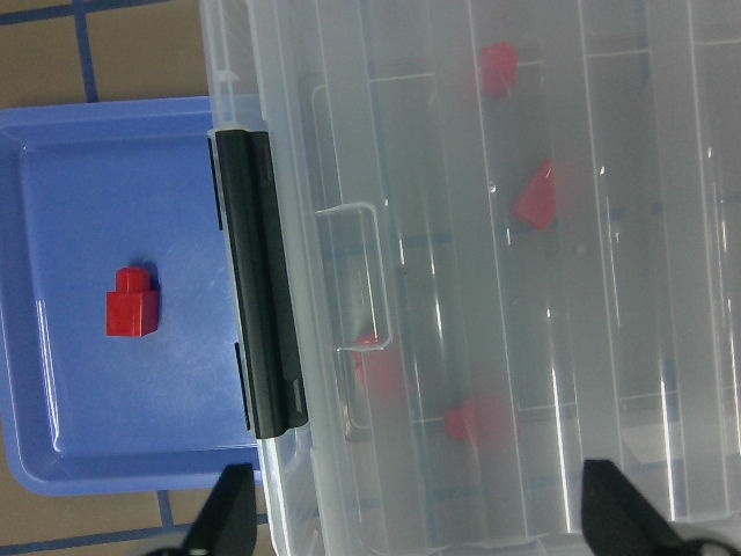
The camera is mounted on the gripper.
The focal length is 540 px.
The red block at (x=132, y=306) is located 0.361 m from the end effector's fingertips.
